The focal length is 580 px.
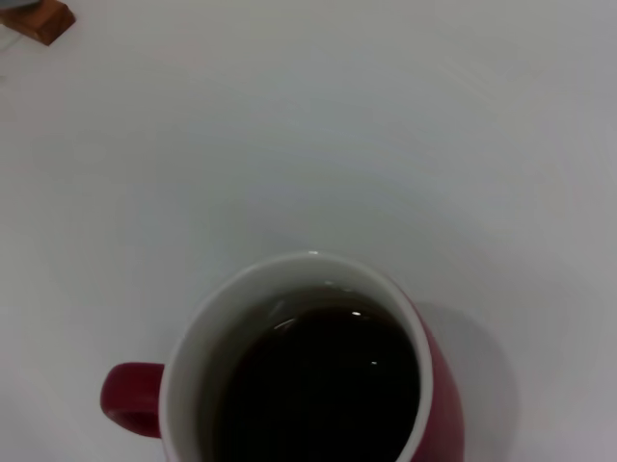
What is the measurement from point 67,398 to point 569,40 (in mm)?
315

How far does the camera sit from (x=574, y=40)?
12.63 inches

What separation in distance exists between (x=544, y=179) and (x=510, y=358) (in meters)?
0.092

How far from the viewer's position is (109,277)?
0.992 ft

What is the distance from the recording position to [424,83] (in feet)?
1.073

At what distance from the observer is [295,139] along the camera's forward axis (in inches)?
12.83

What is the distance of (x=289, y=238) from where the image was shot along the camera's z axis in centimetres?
29.2

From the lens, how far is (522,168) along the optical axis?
285 mm

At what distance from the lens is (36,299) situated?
0.999 feet

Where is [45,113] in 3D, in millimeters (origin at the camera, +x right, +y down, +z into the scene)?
(-175, -78, 382)

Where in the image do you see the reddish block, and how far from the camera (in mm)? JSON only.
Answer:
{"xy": [40, 19], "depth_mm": 412}

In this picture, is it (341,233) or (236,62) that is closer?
(341,233)

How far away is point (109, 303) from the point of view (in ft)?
0.965

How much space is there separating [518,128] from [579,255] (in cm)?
7.7

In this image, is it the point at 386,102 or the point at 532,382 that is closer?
the point at 532,382

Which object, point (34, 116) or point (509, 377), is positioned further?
point (34, 116)

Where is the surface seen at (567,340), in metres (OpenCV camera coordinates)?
(0.102, 0.044, 0.238)

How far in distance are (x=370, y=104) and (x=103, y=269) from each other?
6.68 inches

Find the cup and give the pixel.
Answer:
(318, 375)
